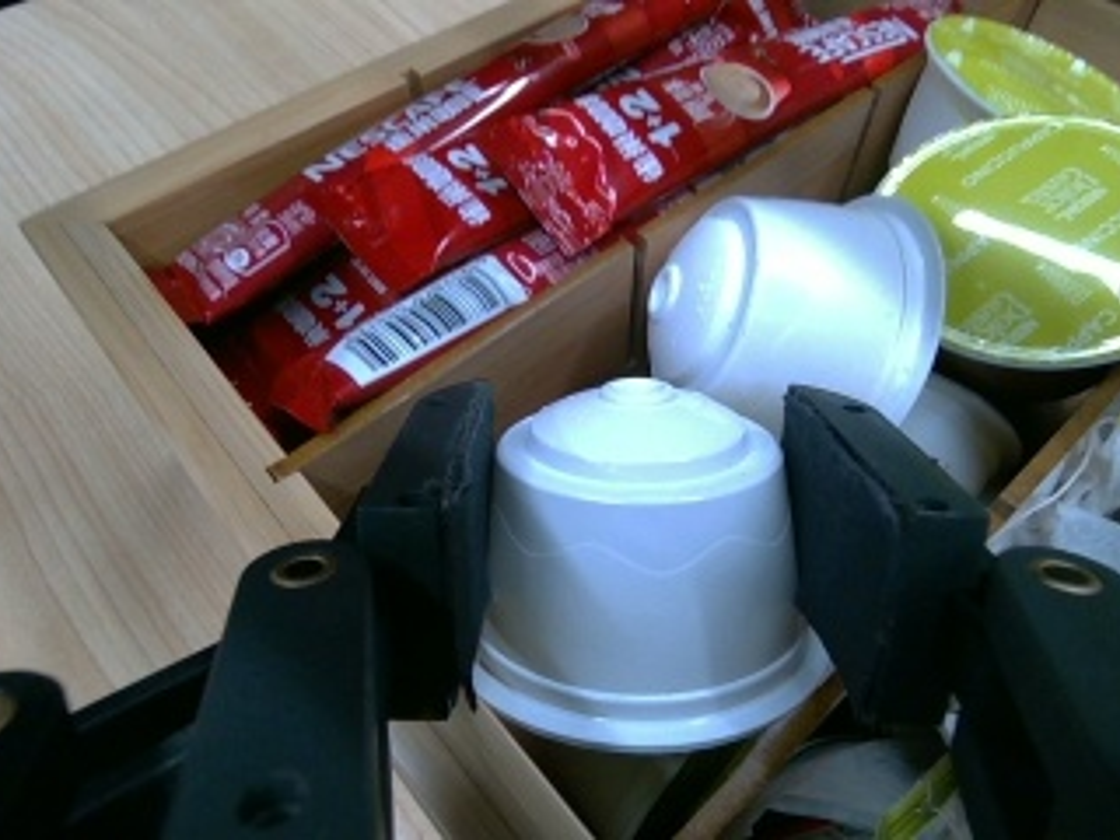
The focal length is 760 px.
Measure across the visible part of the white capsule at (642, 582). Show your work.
True size ≈ 4.3 cm
Opposite edges: (642, 379), (642, 750)
Size in the image = 750 − 379 = 371 px
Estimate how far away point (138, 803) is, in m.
0.062
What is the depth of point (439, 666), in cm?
7.1
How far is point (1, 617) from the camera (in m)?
0.171
